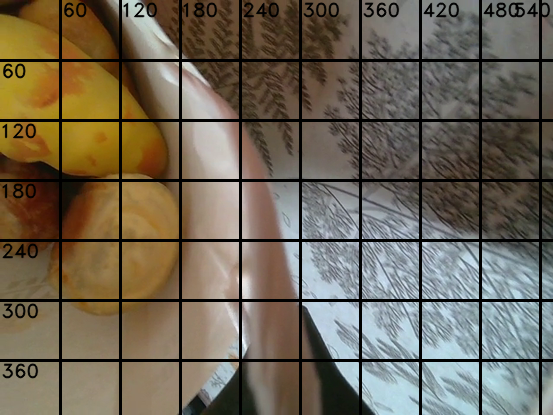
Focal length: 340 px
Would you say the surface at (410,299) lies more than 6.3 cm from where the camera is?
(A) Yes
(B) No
A
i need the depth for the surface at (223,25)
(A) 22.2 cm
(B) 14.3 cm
B
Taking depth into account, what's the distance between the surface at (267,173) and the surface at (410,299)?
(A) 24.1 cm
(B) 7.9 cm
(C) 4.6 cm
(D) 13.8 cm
B
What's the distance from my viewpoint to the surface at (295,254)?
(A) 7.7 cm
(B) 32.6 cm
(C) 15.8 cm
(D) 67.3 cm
C
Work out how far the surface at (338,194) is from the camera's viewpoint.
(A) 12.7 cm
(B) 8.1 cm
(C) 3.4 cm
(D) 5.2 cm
A
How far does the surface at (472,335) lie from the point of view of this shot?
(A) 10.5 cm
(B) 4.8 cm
A
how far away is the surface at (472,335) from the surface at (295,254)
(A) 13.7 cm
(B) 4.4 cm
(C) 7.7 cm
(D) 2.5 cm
C
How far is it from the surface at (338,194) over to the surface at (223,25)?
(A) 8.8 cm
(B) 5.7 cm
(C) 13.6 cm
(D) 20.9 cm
A
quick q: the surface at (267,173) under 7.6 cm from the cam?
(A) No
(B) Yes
A
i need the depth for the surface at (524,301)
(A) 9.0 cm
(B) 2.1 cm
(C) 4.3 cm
A
